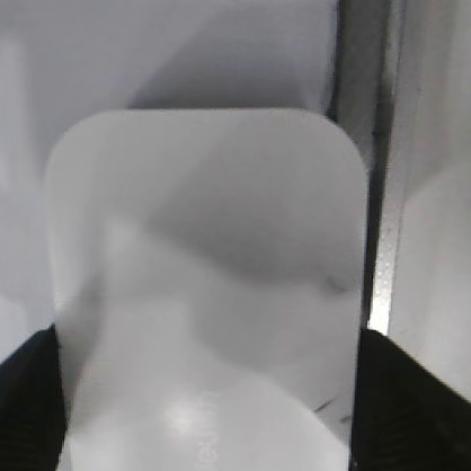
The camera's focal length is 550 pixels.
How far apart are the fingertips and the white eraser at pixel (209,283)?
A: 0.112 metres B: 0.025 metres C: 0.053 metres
B

